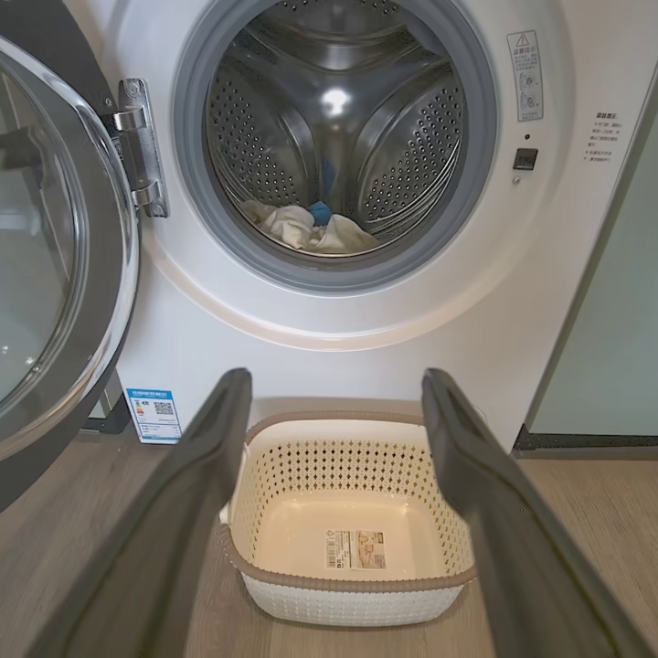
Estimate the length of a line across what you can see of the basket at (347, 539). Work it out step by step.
True size ≈ 23.4 cm
Edges: (347, 414), (347, 625)
Apparent size = 625 - 414 = 211 px
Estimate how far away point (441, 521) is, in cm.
58.3
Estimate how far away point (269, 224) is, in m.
0.617
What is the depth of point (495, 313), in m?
0.548
